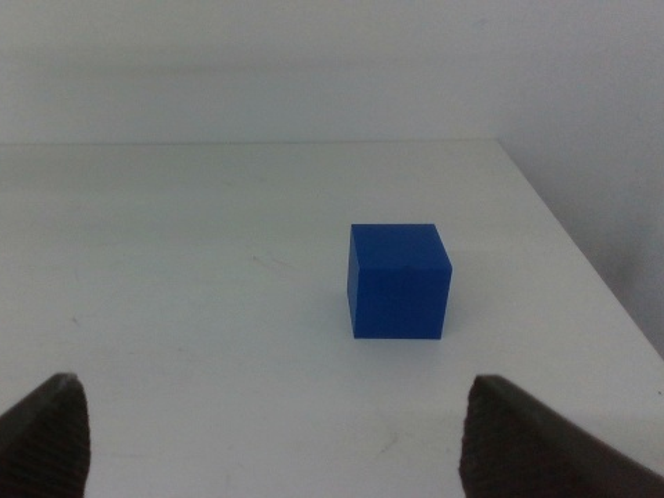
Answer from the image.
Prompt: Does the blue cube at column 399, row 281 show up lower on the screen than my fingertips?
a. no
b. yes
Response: a.

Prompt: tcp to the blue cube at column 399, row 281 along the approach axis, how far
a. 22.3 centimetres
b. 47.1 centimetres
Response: a.

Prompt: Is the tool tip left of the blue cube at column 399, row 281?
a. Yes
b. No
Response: a.

